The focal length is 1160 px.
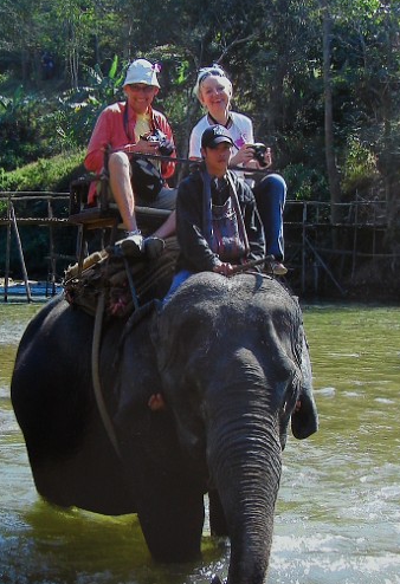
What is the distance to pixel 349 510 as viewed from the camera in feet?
24.1

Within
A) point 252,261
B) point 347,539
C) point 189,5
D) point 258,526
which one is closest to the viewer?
point 258,526

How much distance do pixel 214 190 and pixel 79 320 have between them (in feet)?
4.20

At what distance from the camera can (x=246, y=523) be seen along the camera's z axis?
13.9 ft

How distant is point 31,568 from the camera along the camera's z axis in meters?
6.15

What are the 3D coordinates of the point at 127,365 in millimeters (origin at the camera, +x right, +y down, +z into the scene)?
(-326, 332, 5208)

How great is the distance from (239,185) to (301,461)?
3756 mm

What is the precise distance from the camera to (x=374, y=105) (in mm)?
34242

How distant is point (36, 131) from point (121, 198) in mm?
47878

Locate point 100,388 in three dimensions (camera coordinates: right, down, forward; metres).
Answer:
(-0.49, 0.47, 5.64)

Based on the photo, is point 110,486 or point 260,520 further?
point 110,486

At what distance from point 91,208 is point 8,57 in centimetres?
6496

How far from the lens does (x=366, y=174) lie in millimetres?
34529

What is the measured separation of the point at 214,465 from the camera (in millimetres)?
4512

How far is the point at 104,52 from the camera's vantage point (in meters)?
59.0

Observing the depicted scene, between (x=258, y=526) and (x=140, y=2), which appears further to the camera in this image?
(x=140, y=2)

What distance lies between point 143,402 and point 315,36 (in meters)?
31.8

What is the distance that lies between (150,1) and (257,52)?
14.7 ft

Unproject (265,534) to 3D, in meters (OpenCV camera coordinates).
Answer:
(0.24, 0.89, 4.25)

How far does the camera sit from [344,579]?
228 inches

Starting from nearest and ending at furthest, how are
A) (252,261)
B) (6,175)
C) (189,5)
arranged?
(252,261)
(189,5)
(6,175)

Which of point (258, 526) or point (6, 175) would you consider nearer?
point (258, 526)

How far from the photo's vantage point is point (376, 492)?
7.86 meters
